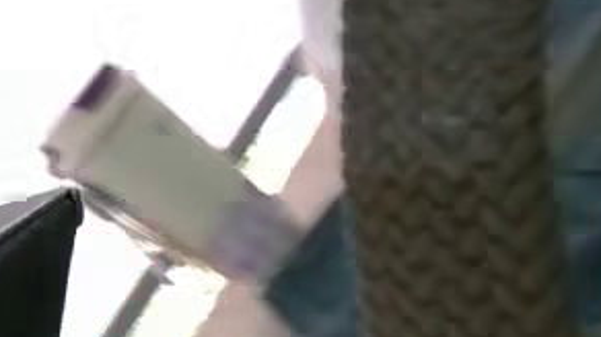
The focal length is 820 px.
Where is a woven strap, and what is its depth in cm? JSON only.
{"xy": [470, 333], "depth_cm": 10.7}
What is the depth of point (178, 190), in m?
0.517
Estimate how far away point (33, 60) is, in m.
0.804
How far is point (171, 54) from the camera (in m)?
0.864
